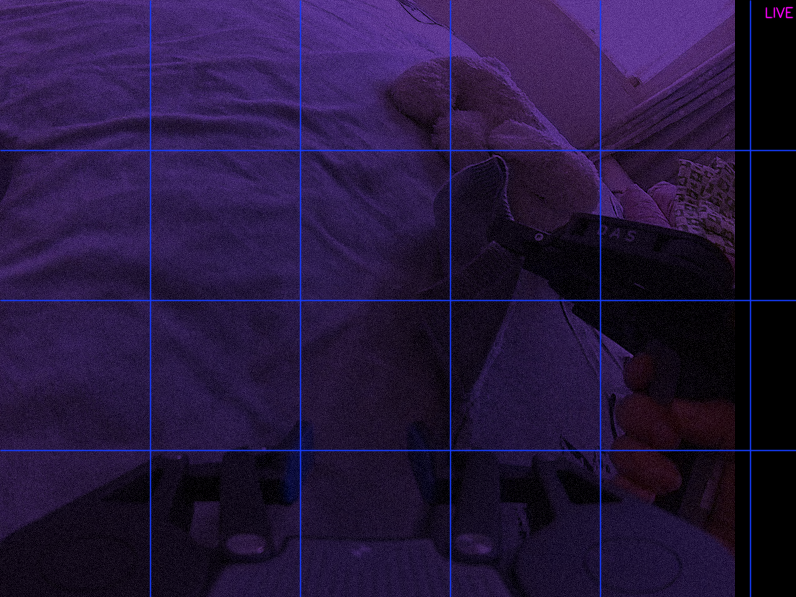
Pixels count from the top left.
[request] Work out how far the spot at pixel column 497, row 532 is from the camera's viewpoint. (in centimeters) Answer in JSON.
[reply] {"estimate_cm": 6.0}
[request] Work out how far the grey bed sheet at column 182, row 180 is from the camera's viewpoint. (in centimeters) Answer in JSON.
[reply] {"estimate_cm": 18.4}
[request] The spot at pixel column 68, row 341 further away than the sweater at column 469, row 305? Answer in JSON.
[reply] {"estimate": false}
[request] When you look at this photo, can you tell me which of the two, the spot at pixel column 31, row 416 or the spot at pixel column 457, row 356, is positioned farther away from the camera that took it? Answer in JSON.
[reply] {"estimate": "spot at pixel column 457, row 356"}
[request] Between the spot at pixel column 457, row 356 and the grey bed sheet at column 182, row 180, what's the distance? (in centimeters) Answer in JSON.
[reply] {"estimate_cm": 17.7}
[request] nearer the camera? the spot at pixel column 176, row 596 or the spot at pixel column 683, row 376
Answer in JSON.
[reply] {"estimate": "spot at pixel column 176, row 596"}
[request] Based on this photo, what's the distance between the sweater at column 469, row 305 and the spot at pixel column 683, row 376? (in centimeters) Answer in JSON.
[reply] {"estimate_cm": 11.9}
